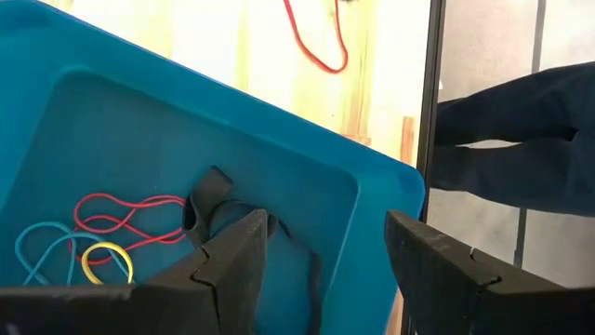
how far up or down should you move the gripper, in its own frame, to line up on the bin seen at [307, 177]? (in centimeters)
3.5 down
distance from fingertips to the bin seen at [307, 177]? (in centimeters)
14.1
